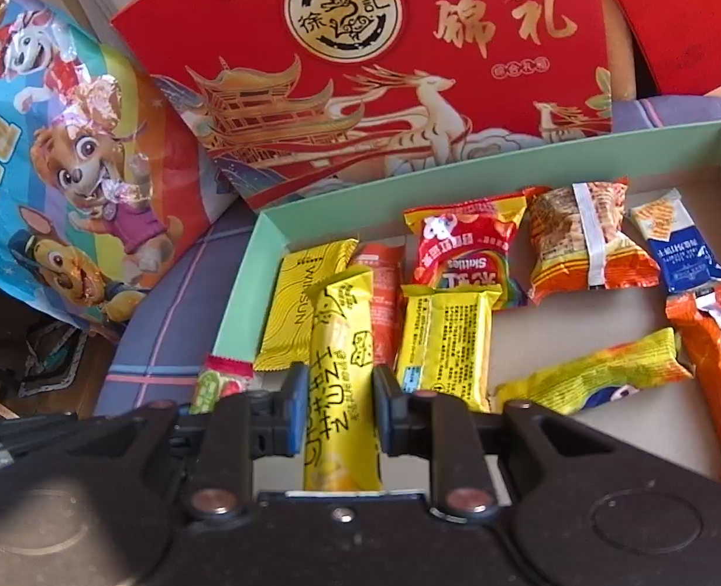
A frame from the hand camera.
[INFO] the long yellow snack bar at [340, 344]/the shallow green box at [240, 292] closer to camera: The long yellow snack bar.
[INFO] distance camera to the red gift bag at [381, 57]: 246 millimetres.
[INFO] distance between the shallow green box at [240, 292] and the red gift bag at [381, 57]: 188 millimetres.
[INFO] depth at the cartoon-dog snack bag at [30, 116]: 306 millimetres.
